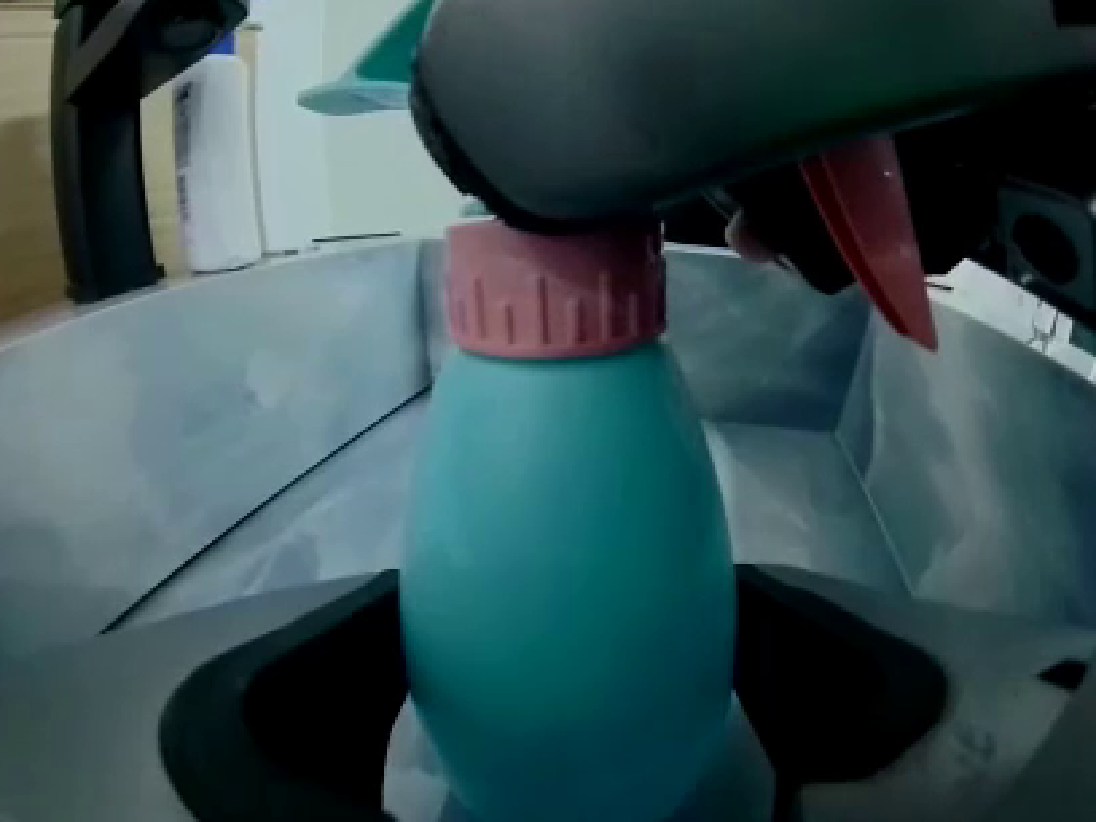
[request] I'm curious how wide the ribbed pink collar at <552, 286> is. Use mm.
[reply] 13 millimetres
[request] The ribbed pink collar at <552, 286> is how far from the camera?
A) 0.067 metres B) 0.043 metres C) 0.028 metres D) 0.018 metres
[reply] B) 0.043 metres
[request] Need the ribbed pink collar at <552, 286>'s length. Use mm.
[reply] 26 millimetres
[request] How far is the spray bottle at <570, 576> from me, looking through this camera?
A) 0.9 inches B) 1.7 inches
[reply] B) 1.7 inches
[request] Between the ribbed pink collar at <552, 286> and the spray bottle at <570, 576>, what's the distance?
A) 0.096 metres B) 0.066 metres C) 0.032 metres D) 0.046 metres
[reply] C) 0.032 metres
